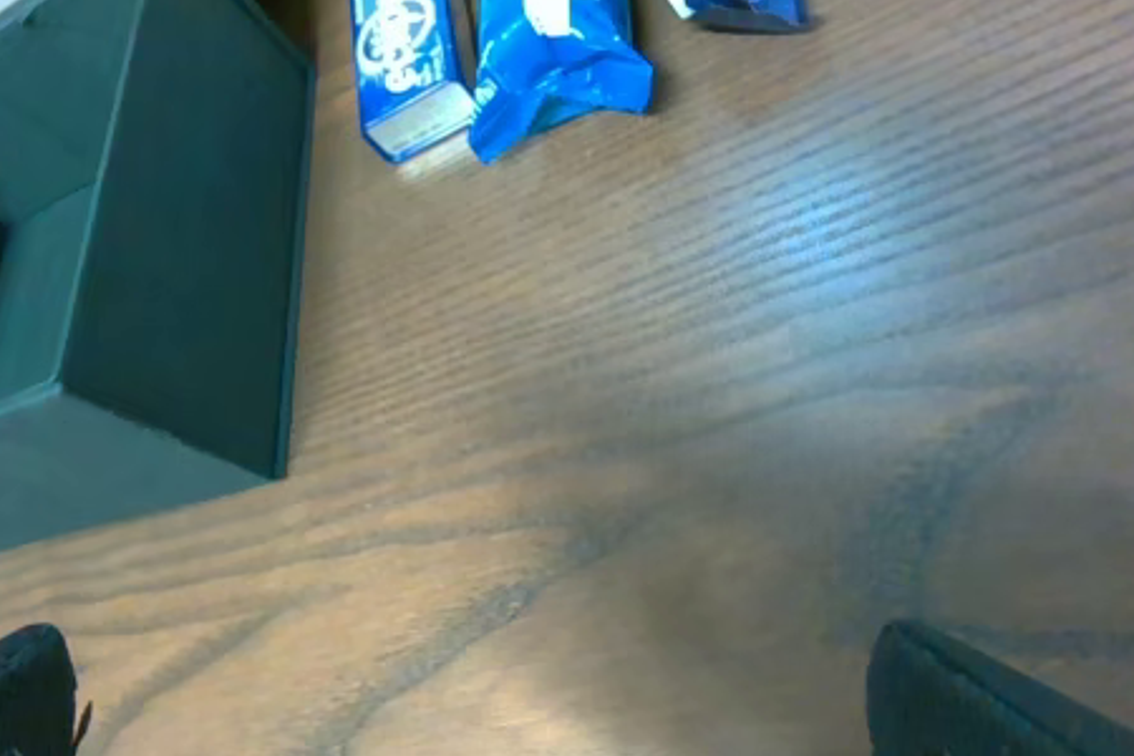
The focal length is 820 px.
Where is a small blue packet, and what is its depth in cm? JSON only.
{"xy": [563, 69], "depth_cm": 22.6}
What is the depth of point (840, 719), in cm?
15.5
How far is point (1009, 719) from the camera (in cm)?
7.1
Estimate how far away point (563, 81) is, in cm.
23.0
